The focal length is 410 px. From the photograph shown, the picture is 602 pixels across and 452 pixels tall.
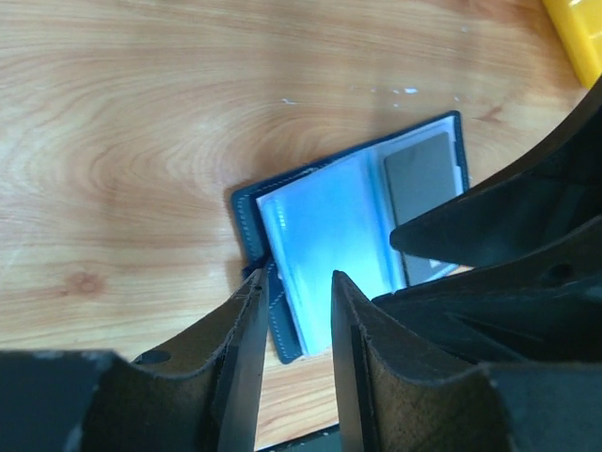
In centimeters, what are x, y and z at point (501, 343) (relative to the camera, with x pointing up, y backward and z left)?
(-4.2, -14.3, -7.1)

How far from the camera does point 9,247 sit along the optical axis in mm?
160

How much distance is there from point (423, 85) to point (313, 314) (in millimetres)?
147

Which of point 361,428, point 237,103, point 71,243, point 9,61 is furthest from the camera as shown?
point 237,103

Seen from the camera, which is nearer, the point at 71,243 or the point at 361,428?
the point at 361,428

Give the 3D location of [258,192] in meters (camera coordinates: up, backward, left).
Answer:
(0.017, -0.203, 0.021)

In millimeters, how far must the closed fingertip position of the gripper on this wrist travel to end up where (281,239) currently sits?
60

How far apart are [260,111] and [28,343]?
14.4 cm

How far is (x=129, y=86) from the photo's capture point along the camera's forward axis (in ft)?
0.552

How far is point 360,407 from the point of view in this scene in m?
0.075

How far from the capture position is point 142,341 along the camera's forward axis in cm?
19.3

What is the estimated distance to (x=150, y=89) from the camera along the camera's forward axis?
17.2 cm

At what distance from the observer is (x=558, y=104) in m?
0.304

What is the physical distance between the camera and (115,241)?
7.00 inches

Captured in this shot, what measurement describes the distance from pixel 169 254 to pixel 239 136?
0.065 meters

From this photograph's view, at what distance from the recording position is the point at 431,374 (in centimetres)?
6.5

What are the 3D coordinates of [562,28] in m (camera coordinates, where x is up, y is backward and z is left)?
(0.123, -0.252, -0.164)

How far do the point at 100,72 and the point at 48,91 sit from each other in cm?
2.1

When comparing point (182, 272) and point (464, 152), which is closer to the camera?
point (182, 272)

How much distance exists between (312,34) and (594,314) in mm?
167

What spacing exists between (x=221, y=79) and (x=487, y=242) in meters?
0.142

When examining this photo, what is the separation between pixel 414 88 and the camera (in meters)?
0.237

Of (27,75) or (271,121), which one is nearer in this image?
(27,75)

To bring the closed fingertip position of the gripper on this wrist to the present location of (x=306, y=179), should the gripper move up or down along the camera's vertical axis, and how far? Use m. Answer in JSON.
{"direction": "up", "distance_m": 0.043}

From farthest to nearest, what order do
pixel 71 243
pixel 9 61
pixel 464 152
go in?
1. pixel 464 152
2. pixel 71 243
3. pixel 9 61

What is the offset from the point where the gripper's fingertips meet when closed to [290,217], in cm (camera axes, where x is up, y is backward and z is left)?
(2.3, -5.9, 0.5)

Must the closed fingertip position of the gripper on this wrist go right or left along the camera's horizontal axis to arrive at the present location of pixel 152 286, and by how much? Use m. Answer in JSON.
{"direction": "left", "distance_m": 0.068}
